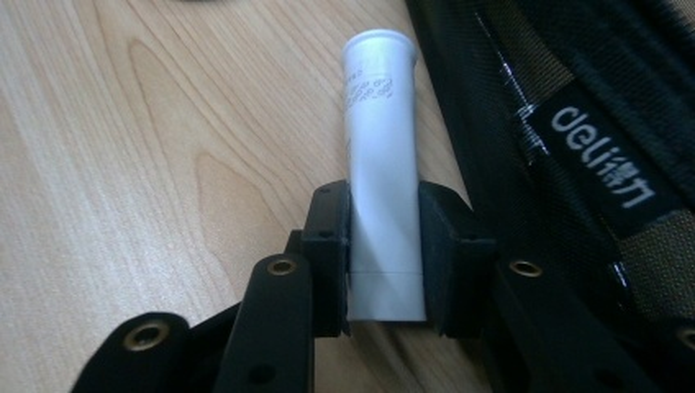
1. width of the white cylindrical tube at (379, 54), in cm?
1.8 cm
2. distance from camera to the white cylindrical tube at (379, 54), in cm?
10.3 cm
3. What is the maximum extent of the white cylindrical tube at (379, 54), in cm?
8.2 cm
